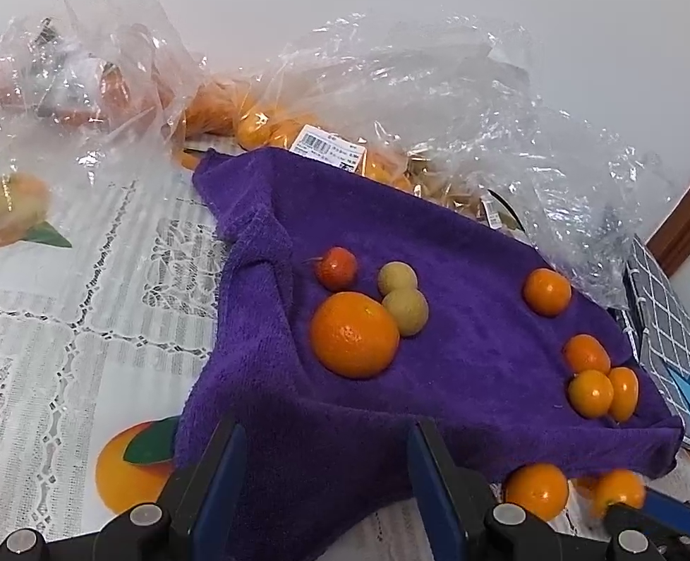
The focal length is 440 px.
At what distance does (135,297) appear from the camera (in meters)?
0.181

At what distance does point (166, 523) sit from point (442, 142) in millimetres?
416

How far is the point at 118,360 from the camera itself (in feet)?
0.497

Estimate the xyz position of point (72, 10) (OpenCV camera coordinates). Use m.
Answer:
(-0.190, -0.200, 0.221)

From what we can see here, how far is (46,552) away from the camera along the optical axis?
2.18 inches

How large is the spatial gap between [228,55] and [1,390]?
37.0 centimetres

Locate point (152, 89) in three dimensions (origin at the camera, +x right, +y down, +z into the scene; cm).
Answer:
(-13.0, -13.4, 25.9)

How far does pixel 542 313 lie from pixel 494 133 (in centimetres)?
19.1

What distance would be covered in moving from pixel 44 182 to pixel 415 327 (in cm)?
22.9

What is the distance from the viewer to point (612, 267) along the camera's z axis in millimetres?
401

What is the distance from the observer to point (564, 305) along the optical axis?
345 mm

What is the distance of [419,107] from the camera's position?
41.2 cm

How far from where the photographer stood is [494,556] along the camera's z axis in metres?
0.065

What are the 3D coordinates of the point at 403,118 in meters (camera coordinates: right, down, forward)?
(0.058, -0.161, 0.408)

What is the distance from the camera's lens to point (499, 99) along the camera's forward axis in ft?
1.370

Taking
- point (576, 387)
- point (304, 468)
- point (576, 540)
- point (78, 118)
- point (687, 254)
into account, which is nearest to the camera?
point (576, 540)

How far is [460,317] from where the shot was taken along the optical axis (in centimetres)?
28.7

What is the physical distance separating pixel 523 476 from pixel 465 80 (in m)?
0.390

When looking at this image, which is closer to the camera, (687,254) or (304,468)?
(304,468)

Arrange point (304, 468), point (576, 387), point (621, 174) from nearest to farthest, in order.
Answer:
point (304, 468), point (576, 387), point (621, 174)

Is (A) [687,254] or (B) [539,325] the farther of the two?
(A) [687,254]

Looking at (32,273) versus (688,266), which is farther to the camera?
(688,266)

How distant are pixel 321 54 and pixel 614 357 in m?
0.384
